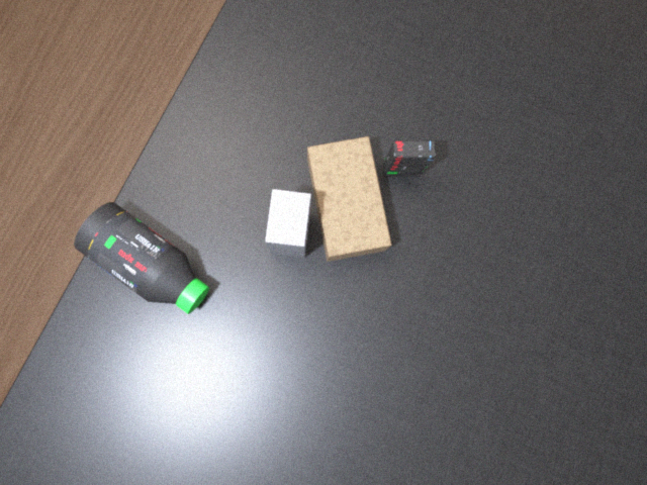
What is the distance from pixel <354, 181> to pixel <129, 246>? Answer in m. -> around 0.204 m
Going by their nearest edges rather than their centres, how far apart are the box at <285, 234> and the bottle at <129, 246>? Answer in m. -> around 0.063 m
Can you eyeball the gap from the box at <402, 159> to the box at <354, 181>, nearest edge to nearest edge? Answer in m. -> around 0.013 m
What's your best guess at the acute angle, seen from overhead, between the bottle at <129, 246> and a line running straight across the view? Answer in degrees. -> around 35°
